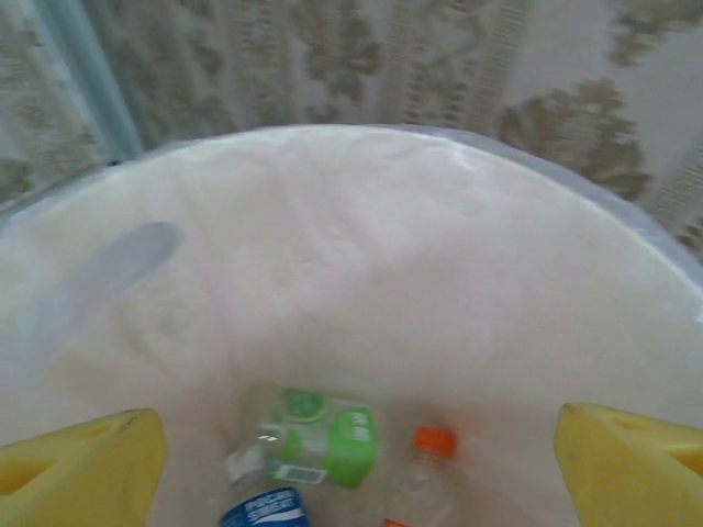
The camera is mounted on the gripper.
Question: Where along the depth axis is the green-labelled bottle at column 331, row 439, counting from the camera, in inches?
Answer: 12.3 inches

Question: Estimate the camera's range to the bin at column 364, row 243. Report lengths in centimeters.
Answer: 23.1 centimeters

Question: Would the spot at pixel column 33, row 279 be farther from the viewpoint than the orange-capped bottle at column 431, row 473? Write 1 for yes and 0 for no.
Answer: 0

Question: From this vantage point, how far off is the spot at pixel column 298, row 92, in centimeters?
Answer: 28.6 centimeters

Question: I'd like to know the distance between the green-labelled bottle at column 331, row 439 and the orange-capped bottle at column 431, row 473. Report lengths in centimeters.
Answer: 7.9 centimeters

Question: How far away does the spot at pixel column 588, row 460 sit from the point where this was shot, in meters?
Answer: 0.082 meters

